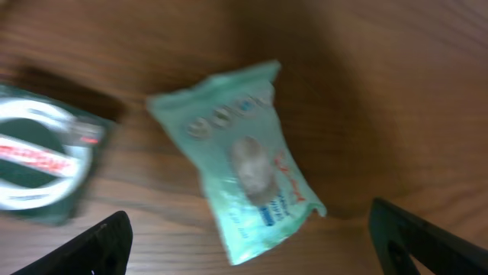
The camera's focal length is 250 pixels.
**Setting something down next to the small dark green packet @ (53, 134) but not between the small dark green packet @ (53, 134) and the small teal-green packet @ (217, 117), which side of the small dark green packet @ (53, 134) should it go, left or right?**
Left

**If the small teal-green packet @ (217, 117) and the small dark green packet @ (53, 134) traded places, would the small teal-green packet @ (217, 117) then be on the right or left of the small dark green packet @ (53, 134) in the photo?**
Left

